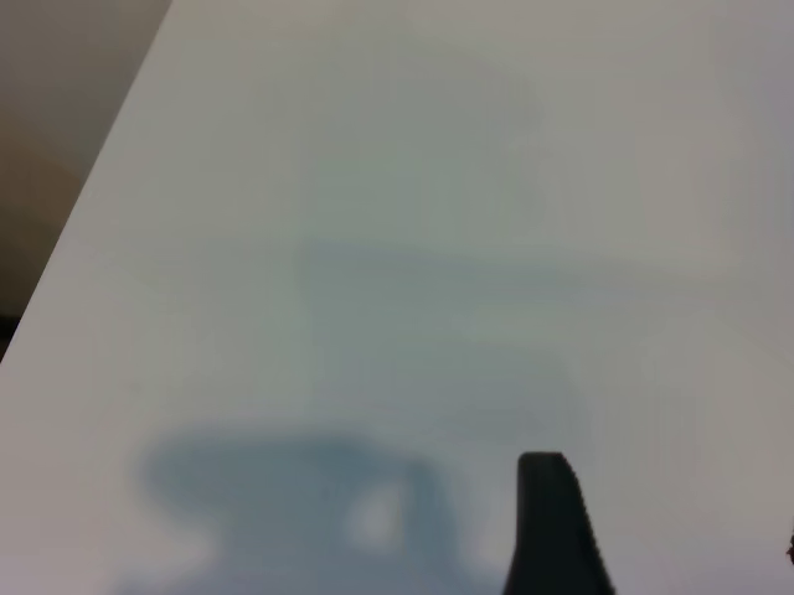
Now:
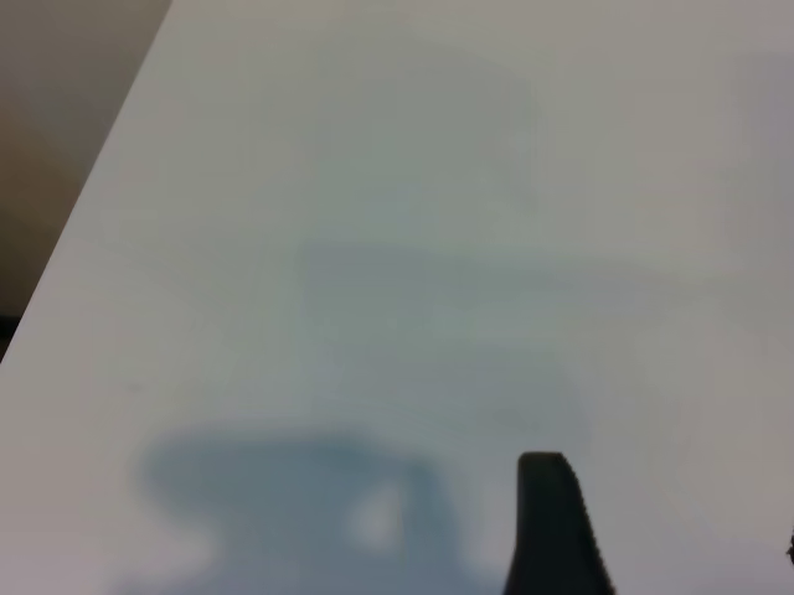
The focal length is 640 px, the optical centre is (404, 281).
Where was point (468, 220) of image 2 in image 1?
[467, 219]
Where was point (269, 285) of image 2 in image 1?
[268, 286]
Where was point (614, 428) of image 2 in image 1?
[613, 429]
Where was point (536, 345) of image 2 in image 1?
[535, 345]
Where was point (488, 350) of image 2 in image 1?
[487, 350]
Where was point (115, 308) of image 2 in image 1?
[114, 309]
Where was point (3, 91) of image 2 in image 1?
[1, 89]
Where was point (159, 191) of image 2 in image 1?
[157, 192]
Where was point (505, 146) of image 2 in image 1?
[504, 146]
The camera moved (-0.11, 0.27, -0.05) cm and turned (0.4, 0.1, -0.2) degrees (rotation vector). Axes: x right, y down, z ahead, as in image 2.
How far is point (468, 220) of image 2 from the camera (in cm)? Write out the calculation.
Match in image 1: (467, 219)
Lens distortion: small
With the camera's turn undone = (467, 219) rotated by (-0.4, -0.1, 0.2) degrees = (466, 224)
Parallax in y = 224 - 220 = 4 px, too small to triangulate
Depth by eye ≈ 33.9 cm
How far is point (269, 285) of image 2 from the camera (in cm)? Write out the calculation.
Match in image 1: (268, 286)
Lens distortion: small
With the camera's turn undone = (268, 286) rotated by (-0.4, -0.1, 0.2) degrees = (267, 290)
Parallax in y = 290 - 285 = 5 px, too small to triangulate
Depth by eye ≈ 31.6 cm
